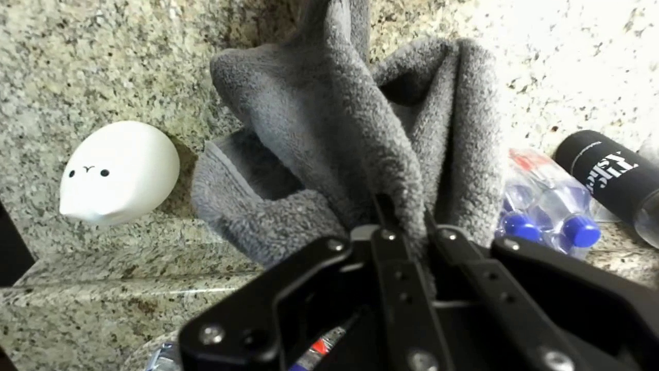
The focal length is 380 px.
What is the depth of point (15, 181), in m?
0.562
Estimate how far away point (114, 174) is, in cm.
42.5
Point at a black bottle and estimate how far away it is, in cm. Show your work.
Pixel: (612, 170)
Edge pixels: (601, 204), (641, 156)
Span in pixels = sqrt((641 - 601)^2 + (204 - 156)^2) = 62 px
Physical span ≈ 7.1 cm
Depth = focal length * physical span / span in pixels = 380 * 7.1 / 62 = 43.5 cm
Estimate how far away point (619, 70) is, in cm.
49.7
